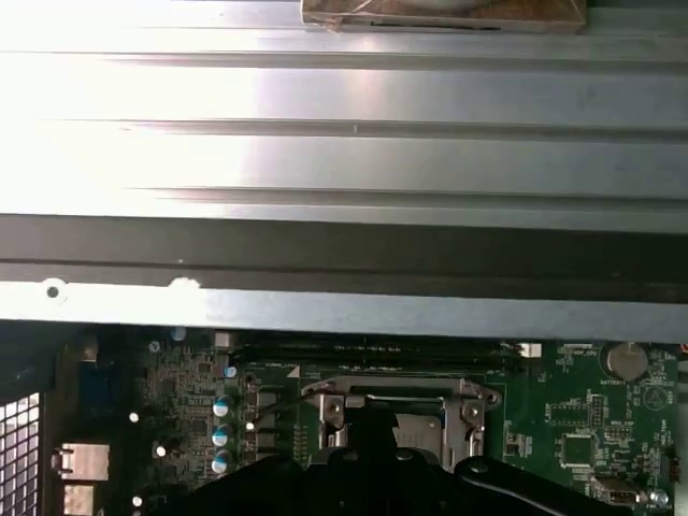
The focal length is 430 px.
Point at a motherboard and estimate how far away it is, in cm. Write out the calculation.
Position in the image: (578, 414)
Opposite edges: (116, 417), (675, 425)
Apparent span = √((675 - 116)² + (425 - 417)²) = 559 px
Physical span ≈ 29.5 cm
Depth = focal length · physical span / apparent span = 430 · 29.5 / 559 = 22.7 cm
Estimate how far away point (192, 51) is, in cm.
25.4
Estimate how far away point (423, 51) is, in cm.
25.3
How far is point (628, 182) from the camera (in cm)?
25.1
